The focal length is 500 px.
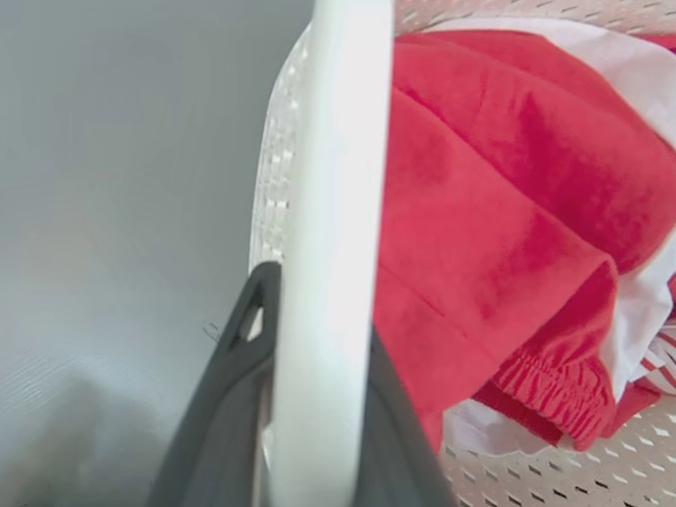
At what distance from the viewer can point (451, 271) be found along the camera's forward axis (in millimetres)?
136

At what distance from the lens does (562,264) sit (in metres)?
0.143

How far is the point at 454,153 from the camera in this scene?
135 mm

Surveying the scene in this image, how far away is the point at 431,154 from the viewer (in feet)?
0.439

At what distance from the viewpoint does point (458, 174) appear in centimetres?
13.5

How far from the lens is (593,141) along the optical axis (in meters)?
0.158

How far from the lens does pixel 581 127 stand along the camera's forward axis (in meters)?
0.157
